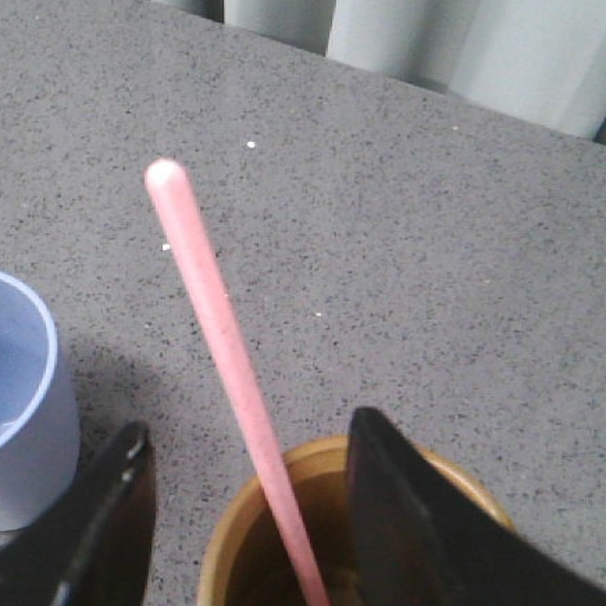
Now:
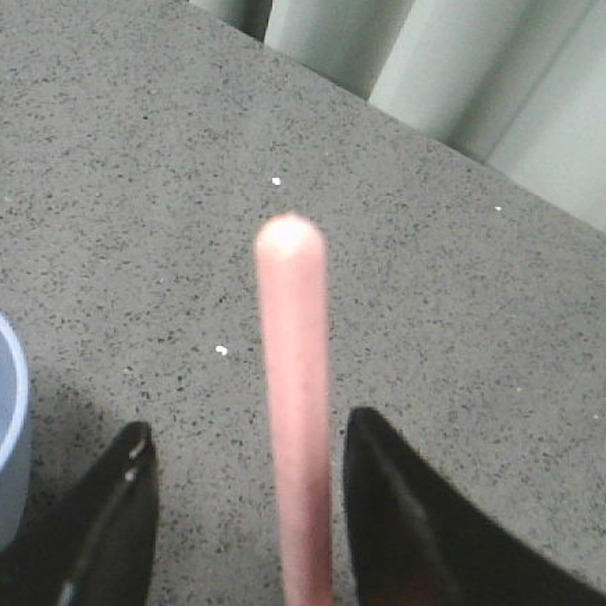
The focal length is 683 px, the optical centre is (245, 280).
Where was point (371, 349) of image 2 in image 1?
[353, 271]
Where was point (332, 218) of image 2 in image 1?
[305, 167]
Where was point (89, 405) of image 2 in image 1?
[121, 357]
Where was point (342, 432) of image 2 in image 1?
[335, 344]
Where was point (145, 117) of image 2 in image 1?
[127, 112]
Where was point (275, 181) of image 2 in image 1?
[250, 144]
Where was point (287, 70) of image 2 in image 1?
[246, 43]
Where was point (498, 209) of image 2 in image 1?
[455, 128]
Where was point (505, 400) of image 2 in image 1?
[476, 293]
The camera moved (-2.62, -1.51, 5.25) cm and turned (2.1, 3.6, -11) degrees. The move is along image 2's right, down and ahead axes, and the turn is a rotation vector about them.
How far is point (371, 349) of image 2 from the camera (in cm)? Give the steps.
Same point in image 1: (353, 271)
Lens distortion: small
Without the rotation = (353, 271) rotated by (-2.1, -3.6, 11) degrees = (307, 312)
Parallax in x = 307 - 371 = -64 px
Pixels from centre = 307 - 245 = 62 px
Depth = (focal length * move right - pixels from centre * move ahead) / parallax = (683 * (-2.62) - 62 * 5.25) / (-64) = (-1789.46 - 325.5) / (-64) = -2114.96 / (-64) = 33.0 cm
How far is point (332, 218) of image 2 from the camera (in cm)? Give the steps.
Same point in image 1: (305, 167)
Lens distortion: small
Without the rotation = (305, 167) rotated by (-2.1, -3.6, 11) degrees = (280, 202)
Parallax in x = 280 - 332 = -52 px
Pixels from centre = 280 - 245 = 35 px
Depth = (focal length * move right - pixels from centre * move ahead) / parallax = (683 * (-2.62) - 35 * 5.25) / (-52) = (-1789.46 - 183.75) / (-52) = -1973.21 / (-52) = 37.9 cm
